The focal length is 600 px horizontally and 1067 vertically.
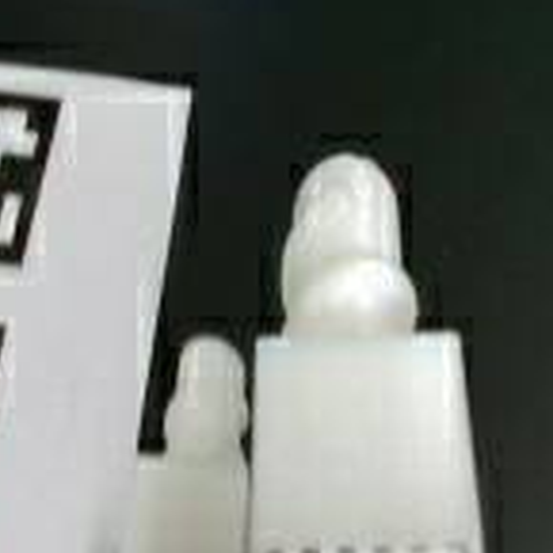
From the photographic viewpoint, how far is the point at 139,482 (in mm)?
159

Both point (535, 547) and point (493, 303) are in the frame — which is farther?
point (493, 303)

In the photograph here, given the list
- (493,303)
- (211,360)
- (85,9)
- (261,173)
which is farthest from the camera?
(85,9)

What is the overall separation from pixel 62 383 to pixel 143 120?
0.069 m

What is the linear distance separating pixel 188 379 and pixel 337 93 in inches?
4.14

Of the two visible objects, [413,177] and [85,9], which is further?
[85,9]

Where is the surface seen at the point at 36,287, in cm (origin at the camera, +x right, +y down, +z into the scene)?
(-8.2, 0.2, 21.6)

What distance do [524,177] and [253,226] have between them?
0.349ft

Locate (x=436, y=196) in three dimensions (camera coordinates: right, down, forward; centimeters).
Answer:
(6.1, -1.7, 22.8)

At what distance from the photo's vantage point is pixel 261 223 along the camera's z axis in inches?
8.84

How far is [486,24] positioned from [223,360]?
0.154 m

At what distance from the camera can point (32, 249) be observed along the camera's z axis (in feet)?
0.728

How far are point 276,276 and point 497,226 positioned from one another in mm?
84

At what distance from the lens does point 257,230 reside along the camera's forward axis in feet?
0.733

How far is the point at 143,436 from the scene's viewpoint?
196 mm

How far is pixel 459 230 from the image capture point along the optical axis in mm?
222

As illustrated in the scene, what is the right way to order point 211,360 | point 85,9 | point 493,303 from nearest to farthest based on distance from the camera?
1. point 211,360
2. point 493,303
3. point 85,9

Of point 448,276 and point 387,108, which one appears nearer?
point 448,276

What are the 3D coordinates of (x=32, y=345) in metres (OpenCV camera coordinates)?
(-0.081, 0.013, 0.209)

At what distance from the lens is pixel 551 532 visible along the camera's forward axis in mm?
182

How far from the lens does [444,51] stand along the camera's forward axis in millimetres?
255

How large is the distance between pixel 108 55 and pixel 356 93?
0.334 feet

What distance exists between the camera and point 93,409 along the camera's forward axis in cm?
20.0
